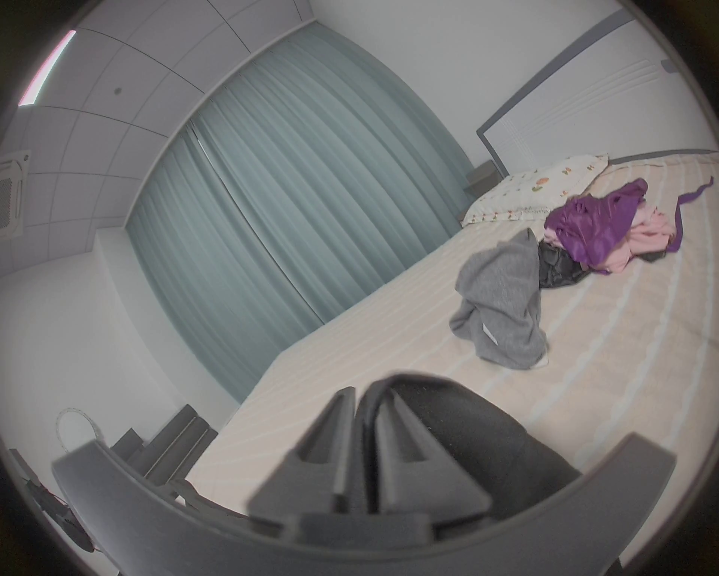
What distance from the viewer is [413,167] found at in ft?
4.108

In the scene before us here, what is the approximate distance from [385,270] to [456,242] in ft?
2.021

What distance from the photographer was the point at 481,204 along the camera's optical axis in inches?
33.41

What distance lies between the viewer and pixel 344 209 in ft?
4.431

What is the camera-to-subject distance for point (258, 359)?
5.637 feet

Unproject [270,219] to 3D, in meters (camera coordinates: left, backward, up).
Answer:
(0.687, -1.391, 0.540)

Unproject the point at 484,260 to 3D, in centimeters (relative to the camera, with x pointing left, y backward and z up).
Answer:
(-21.8, -29.9, 4.9)

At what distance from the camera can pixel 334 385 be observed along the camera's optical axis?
0.489 metres

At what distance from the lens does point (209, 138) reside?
1233 millimetres

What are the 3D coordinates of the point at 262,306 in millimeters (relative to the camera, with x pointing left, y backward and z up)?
(830, -1568, -157)

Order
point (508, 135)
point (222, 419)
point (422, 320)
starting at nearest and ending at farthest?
point (422, 320) → point (508, 135) → point (222, 419)

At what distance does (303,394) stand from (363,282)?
1020mm

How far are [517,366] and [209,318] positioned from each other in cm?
226.2

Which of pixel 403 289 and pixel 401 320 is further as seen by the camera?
pixel 403 289

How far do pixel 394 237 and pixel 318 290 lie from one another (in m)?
0.711

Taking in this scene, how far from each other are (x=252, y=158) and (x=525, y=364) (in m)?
1.917

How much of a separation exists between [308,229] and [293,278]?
398 millimetres

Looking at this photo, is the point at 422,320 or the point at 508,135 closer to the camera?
the point at 422,320

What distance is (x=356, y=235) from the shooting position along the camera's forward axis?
1392 millimetres

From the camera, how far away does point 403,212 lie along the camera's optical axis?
133.4 cm

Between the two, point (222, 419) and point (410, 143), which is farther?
point (222, 419)

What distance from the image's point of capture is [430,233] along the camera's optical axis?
1358 millimetres

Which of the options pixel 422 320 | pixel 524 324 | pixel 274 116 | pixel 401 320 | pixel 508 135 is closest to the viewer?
pixel 524 324
